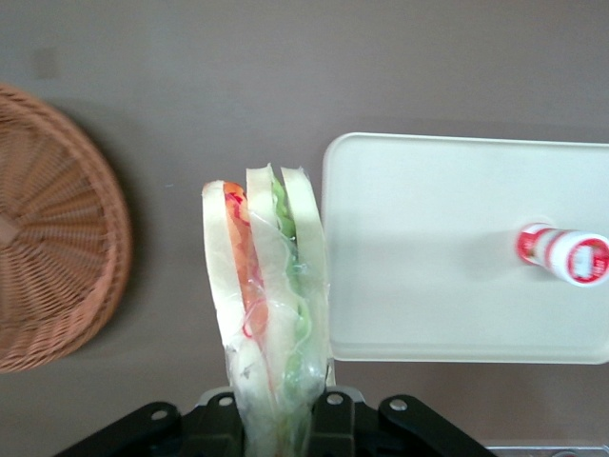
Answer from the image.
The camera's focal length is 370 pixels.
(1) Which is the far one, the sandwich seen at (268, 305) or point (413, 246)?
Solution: Point (413, 246) is further.
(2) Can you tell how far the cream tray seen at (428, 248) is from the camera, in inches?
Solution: Close to 16.8 in.
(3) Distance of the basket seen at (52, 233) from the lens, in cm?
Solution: 40.2 cm.
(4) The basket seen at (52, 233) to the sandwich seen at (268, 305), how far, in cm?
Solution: Somewhere around 38.4 cm.
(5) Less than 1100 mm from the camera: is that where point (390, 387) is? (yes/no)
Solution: Yes
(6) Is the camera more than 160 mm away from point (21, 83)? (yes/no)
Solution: Yes
